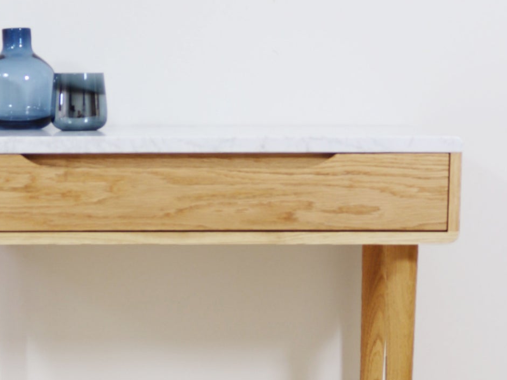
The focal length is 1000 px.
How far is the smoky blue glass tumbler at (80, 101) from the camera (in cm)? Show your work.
Opposite edges: (79, 72), (79, 131)
Actual size ≈ 7.8 cm
Size in pixels = 131 - 72 = 59 px
Distance from the camera = focal length * actual size / size in pixels = 1000 * 7.8 / 59 = 132.2 cm
